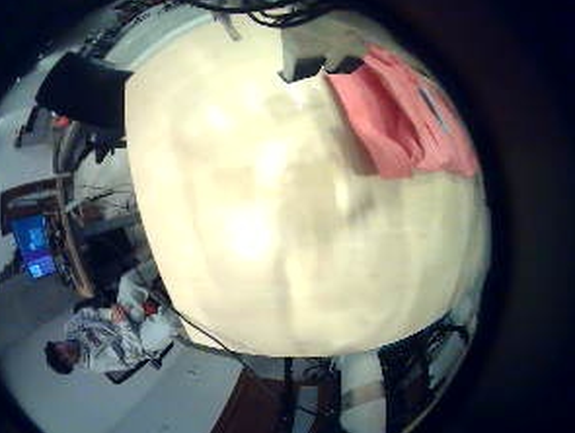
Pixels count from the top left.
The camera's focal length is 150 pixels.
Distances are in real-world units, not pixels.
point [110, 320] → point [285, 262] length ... 1222 millimeters
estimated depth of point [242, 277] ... 210 millimeters
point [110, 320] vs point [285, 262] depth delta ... 81 millimeters
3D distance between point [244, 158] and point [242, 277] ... 178 millimeters
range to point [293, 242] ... 201 millimeters
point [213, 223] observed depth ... 198 millimeters
